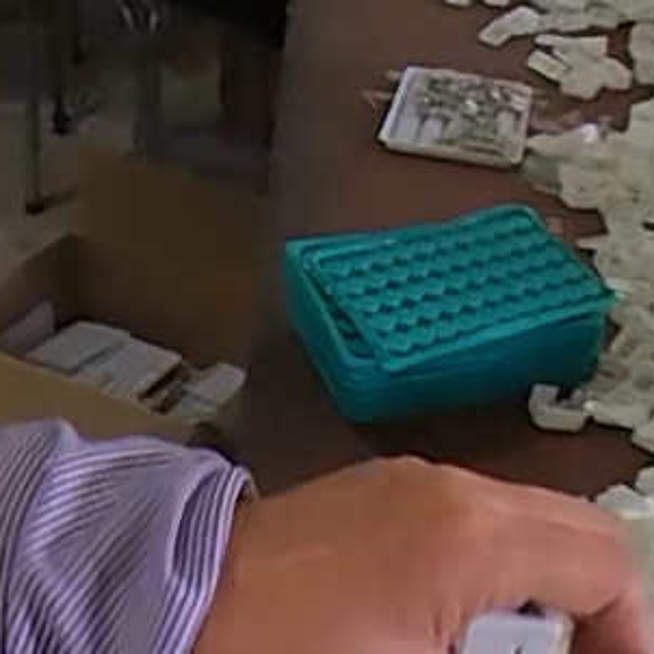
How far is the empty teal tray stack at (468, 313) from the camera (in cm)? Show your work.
Opposite edges: (300, 339), (610, 287)
Actual span ≈ 15.2 cm
Span in pixels = √((610 − 300)² + (339 − 287)²) = 314 px
Focal length ≈ 1250 px
Distance from the camera = focal length × actual span ÷ span in pixels = 1250 × 15.2 ÷ 314 = 60.5 cm
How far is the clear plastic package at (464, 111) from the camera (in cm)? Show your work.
Opposite edges: (386, 112), (527, 134)
Actual span ≈ 10.0 cm
Span in pixels = √((527 − 386)² + (134 − 112)²) = 143 px
Distance from the camera = focal length × actual span ÷ span in pixels = 1250 × 10.0 ÷ 143 = 87.4 cm
